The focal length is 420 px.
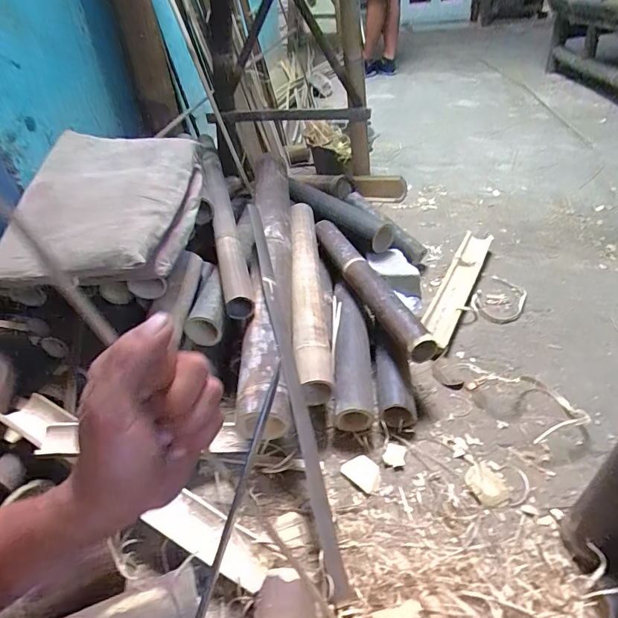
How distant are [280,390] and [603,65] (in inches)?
88.33

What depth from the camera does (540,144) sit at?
155.3cm

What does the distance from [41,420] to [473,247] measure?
3.192 ft

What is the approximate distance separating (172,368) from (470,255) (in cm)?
92.0

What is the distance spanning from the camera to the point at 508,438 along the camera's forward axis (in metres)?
0.681

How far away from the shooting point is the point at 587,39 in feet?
6.450

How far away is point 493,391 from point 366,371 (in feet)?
0.740

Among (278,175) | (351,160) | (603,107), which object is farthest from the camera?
(603,107)

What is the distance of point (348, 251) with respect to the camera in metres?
0.899

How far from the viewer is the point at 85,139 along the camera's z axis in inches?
33.59

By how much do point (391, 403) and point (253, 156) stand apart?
37.62 inches

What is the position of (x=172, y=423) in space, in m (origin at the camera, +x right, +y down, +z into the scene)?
(-0.085, 0.071, 0.262)

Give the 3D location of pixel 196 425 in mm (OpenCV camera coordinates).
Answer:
(-71, 74, 268)

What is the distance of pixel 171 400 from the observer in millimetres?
260

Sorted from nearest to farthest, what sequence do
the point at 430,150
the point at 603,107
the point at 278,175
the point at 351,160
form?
the point at 278,175 < the point at 351,160 < the point at 430,150 < the point at 603,107

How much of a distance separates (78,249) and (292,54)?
234.6 cm

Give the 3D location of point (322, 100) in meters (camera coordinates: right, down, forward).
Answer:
(0.059, -0.945, 1.913)

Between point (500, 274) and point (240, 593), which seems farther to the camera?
point (500, 274)

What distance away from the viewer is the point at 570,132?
163.1 centimetres

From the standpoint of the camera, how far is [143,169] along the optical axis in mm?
776

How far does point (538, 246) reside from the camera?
108.2 centimetres

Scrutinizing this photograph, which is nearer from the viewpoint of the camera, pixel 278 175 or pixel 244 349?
pixel 244 349

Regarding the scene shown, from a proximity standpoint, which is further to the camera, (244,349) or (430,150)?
(430,150)
